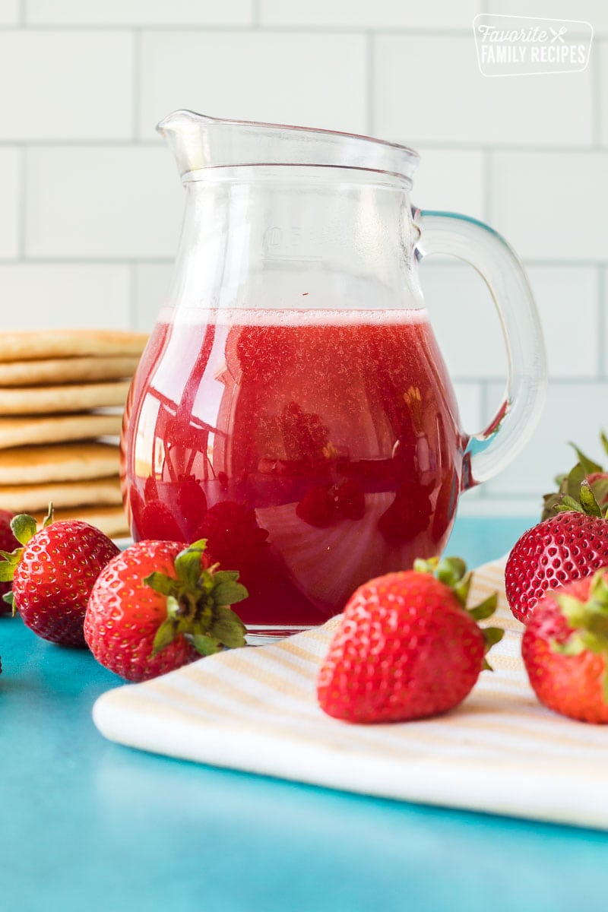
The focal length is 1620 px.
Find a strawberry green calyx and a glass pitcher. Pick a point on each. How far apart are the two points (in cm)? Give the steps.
Strawberry green calyx: at (200, 603), depth: about 46.5 cm
Glass pitcher: at (311, 369), depth: about 49.7 cm
Gap across the image: about 7.6 cm
Depth gap = 49.7 - 46.5 = 3.2 cm
Straight-line distance = sqrt(gap across the image^2 + depth gap^2) = sqrt(7.6^2 + 3.2^2) = 8.2 cm
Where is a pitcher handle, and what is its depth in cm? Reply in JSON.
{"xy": [514, 334], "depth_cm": 55.1}
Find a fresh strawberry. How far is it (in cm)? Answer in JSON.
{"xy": [406, 647], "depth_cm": 40.9}
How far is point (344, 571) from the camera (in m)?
0.506
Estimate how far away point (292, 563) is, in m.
0.501
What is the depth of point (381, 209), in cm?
52.4
